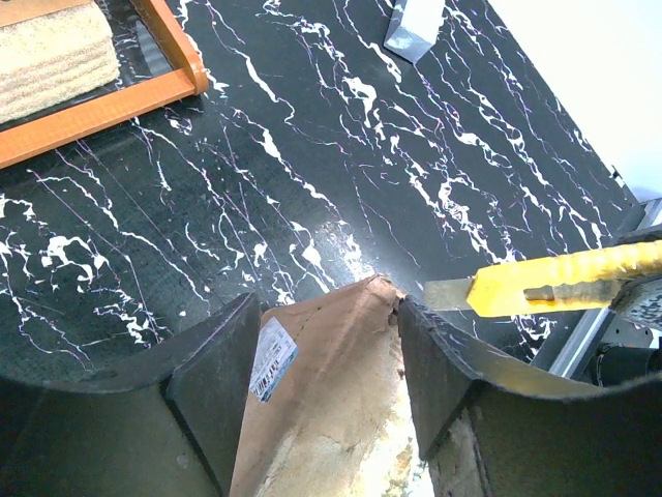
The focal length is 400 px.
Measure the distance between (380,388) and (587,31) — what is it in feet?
1.982

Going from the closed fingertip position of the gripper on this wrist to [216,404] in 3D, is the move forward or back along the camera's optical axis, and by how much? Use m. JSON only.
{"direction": "back", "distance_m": 0.051}

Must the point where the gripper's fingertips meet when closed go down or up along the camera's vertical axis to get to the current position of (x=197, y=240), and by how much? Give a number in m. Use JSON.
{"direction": "up", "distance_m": 0.029}

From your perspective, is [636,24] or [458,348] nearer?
[458,348]

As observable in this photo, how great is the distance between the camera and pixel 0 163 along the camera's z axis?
0.273 meters

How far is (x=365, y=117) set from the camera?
423 millimetres

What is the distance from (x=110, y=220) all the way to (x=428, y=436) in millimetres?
299

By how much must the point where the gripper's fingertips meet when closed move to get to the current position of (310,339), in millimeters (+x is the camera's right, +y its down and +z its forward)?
(-7, 15, 10)

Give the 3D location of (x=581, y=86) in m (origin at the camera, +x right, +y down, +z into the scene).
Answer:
(0.345, -0.229, 0.552)

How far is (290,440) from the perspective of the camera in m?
0.132

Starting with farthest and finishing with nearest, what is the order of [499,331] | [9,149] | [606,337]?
1. [606,337]
2. [499,331]
3. [9,149]

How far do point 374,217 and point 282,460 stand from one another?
0.299 meters

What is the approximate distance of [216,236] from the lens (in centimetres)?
34.3

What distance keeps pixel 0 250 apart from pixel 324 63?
32.7cm

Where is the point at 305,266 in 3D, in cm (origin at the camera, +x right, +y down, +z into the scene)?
(-2.4, 1.3, 36.9)

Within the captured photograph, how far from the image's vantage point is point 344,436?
13.7cm

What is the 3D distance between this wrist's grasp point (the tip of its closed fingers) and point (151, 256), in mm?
224

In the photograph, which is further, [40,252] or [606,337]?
[606,337]

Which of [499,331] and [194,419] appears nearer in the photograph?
[194,419]

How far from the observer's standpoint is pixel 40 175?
0.990ft

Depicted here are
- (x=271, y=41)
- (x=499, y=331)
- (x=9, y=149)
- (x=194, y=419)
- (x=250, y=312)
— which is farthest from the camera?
(x=499, y=331)

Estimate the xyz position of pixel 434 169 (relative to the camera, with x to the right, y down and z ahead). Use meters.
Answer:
(0.113, -0.092, 0.445)

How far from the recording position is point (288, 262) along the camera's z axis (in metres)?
0.363

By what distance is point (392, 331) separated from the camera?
14.9 cm

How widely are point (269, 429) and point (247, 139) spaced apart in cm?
28.6

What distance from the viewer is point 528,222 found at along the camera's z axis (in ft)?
1.590

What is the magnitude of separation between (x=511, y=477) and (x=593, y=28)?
64.5 centimetres
